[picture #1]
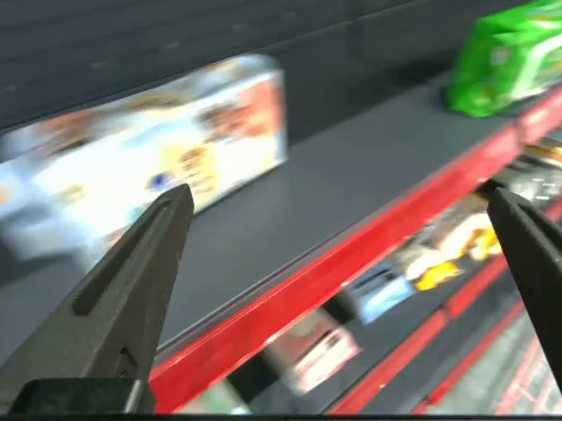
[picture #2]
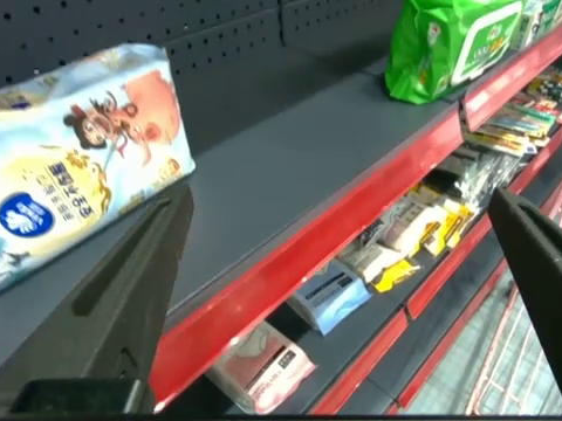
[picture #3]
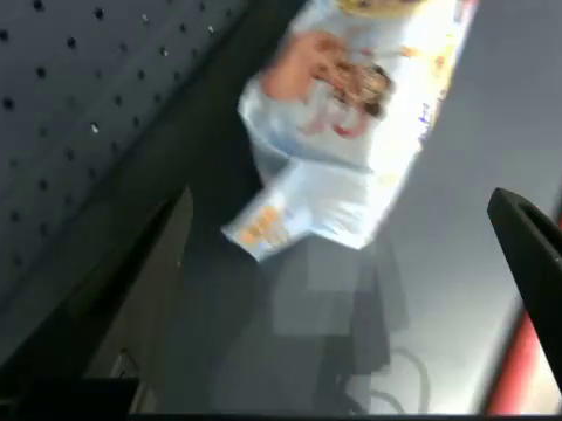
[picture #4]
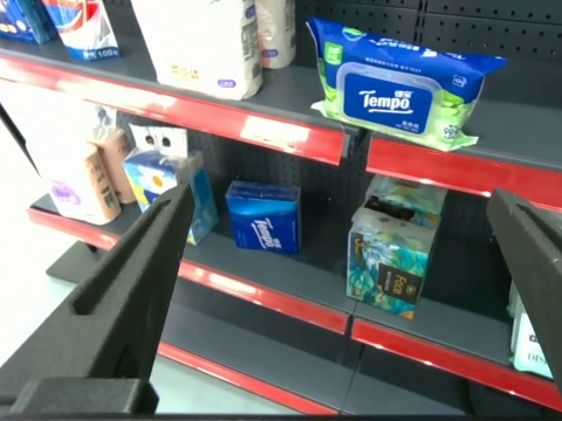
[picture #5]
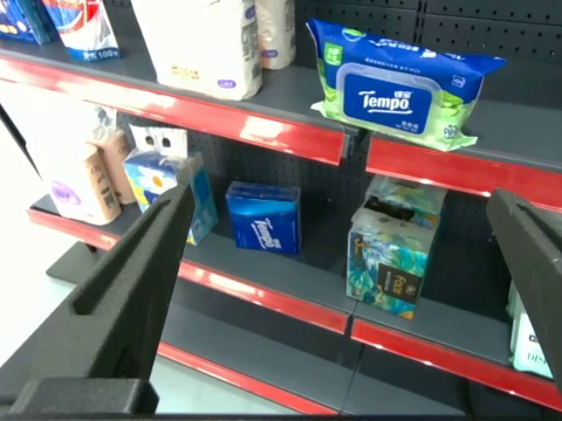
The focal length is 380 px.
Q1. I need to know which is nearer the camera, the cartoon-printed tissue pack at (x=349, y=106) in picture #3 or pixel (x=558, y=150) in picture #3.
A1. It's the cartoon-printed tissue pack at (x=349, y=106) in picture #3.

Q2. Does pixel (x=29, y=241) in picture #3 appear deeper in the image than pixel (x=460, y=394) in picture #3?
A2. yes

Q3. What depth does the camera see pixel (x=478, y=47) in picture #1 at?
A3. Depth: 43.0 cm.

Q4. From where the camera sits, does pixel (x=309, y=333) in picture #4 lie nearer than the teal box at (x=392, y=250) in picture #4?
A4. no

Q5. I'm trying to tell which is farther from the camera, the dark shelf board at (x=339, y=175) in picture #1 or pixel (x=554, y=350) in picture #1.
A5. The dark shelf board at (x=339, y=175) in picture #1 is the more distant one.

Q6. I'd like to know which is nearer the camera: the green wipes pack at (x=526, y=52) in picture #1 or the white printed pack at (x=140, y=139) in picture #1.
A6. The white printed pack is closest.

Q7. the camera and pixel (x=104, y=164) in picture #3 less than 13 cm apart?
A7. no

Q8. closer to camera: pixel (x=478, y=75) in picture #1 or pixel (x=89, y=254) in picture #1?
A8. I'd say pixel (x=89, y=254) in picture #1.

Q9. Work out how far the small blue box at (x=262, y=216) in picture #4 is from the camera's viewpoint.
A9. Around 80.7 cm.

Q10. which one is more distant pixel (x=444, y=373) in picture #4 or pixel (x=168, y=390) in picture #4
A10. I think pixel (x=168, y=390) in picture #4.

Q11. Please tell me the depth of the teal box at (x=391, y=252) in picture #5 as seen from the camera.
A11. The camera is 60.9 cm from the teal box at (x=391, y=252) in picture #5.

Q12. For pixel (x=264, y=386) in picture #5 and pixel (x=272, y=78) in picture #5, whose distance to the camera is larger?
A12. Pixel (x=264, y=386) in picture #5, I'd say.

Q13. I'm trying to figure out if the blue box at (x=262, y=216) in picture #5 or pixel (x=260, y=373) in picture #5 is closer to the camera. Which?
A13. Closer: the blue box at (x=262, y=216) in picture #5

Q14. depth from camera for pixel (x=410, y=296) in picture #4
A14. Pixel (x=410, y=296) in picture #4 sits about 65.7 cm away.

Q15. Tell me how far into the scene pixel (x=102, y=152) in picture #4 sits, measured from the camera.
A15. It's about 96.4 cm away.

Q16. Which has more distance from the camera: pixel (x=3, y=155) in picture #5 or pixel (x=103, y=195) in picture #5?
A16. Pixel (x=3, y=155) in picture #5 is farther.

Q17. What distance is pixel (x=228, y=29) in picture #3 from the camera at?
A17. Pixel (x=228, y=29) in picture #3 sits about 34.6 cm away.

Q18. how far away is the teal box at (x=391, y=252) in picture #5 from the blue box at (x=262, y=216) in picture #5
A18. I'd say 29.9 cm.

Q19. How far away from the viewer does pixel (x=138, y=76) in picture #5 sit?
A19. Roughly 59.3 cm from the viewpoint.

